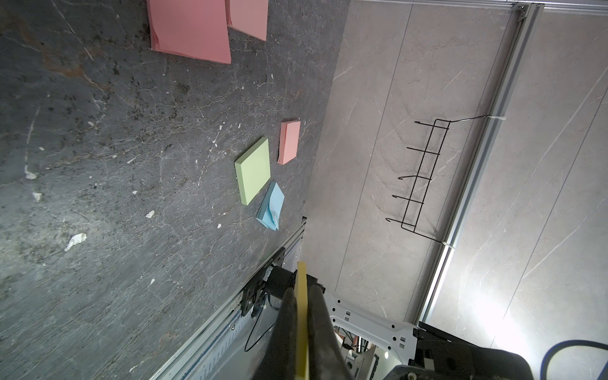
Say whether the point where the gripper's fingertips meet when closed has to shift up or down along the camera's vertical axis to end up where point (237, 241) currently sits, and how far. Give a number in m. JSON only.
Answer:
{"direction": "down", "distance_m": 0.045}

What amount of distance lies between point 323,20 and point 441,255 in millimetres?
708

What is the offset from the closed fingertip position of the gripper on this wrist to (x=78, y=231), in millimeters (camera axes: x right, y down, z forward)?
(-154, -19, 50)

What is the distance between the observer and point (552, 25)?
540mm

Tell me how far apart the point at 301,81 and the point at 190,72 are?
285 mm

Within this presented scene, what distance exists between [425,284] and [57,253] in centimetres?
86.7

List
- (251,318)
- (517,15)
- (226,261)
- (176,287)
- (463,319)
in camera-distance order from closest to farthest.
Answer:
1. (176,287)
2. (226,261)
3. (251,318)
4. (517,15)
5. (463,319)

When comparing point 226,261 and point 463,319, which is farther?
point 463,319

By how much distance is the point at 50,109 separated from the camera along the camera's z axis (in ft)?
0.390

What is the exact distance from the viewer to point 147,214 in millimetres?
191

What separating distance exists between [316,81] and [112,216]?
482 millimetres

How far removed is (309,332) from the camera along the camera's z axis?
0.073m

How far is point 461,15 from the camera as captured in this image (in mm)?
603

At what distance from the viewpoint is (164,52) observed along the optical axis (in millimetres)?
169

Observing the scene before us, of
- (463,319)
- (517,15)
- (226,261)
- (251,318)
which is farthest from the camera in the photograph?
(463,319)

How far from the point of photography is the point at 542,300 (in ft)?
2.032

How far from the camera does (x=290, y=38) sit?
350mm

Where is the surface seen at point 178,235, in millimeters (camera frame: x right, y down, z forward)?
(-136, 55, 231)

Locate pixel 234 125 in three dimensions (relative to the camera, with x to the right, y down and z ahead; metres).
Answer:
(-0.088, -0.067, 0.272)

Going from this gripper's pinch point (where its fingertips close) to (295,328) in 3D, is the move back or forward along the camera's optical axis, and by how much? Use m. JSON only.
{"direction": "back", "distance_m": 0.019}

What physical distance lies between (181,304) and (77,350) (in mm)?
106

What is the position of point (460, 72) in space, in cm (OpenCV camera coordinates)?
(46.0, -29.7, 62.0)

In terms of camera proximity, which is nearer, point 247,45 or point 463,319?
point 247,45

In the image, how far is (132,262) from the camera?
0.189 meters

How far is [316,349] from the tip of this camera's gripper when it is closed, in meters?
0.030

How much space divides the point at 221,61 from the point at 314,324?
22.5cm
